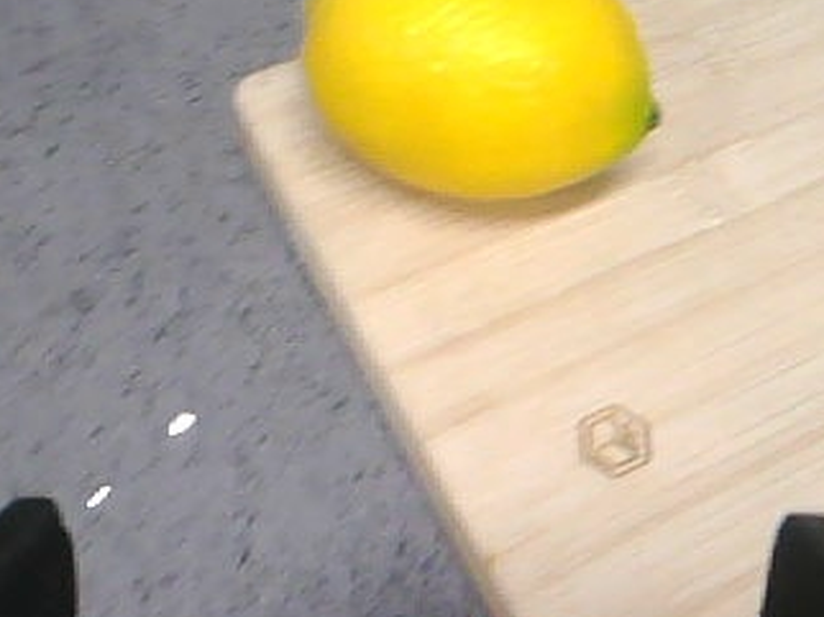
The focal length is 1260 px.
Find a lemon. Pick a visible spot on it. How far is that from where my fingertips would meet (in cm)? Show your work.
Where the fingertips would meet: pixel (424, 594), depth ~ 11.6 cm
Lemon: pixel (474, 62), depth ~ 28.1 cm
Forward = object depth - fingertip depth = 28.1 - 11.6 = 16.5 cm
Right of the fingertips ~ 1.1 cm
Down from the fingertips ~ -7.1 cm
Distance = sqrt(forward**2 + right**2 + down**2) = sqrt(16.5**2 + 1.1**2 + (-7.1)**2) = 18.0 cm
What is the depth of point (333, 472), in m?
0.297
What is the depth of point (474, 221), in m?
0.319
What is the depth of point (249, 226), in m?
0.337
